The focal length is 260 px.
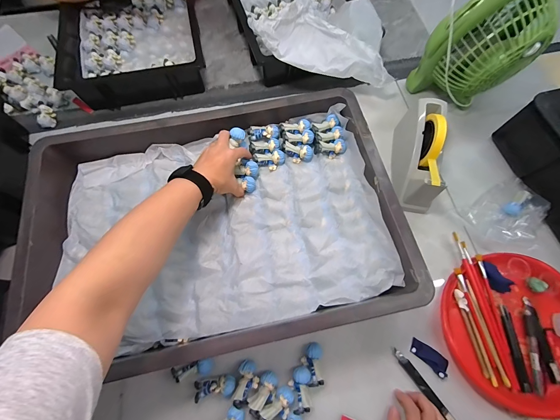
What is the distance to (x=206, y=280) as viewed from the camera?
420mm

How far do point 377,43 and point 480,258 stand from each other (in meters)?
0.508

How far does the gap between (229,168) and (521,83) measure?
2.748 ft

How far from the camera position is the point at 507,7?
1.510 feet

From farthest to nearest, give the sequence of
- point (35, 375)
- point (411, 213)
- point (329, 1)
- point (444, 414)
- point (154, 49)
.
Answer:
point (329, 1), point (154, 49), point (411, 213), point (444, 414), point (35, 375)

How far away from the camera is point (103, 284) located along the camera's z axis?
0.781ft

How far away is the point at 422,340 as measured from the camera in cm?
45.3

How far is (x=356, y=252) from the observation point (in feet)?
1.425

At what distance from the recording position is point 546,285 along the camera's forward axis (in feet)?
1.504

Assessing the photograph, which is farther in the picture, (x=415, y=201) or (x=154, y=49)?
(x=154, y=49)

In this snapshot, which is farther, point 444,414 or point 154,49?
point 154,49

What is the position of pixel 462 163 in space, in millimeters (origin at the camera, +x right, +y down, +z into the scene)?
(412, -104, 579)

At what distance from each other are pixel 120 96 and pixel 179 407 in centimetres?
64.5

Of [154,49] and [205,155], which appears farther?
[154,49]

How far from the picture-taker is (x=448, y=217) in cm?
53.6

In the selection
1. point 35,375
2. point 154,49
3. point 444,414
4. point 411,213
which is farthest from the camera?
point 154,49

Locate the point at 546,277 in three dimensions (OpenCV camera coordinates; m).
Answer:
(0.480, 0.121, 0.459)

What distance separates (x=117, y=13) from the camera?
2.205ft

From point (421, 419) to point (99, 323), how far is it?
0.458m

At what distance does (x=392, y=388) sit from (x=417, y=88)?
643 mm

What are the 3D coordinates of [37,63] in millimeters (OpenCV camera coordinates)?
(-608, -367, 647)

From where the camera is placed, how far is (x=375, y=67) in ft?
1.845

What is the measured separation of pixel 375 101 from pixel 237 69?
1.213 ft
